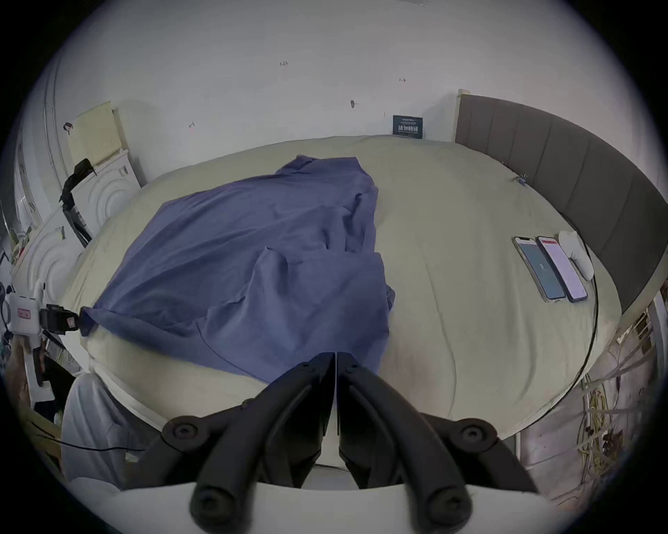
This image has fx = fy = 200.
Which is nearer in depth, pixel (453, 232) or pixel (258, 271)?
Pixel (258, 271)
the depth at pixel (458, 245)? A rough figure will do.
About 267 mm
From where this photo was taken, how far away is pixel (442, 296)? A rough figure will do.
About 215 mm
pixel (378, 262) further than 400 mm from cam
No
what is distance of pixel (201, 269) to the camera
A rough figure will do.
About 239 mm
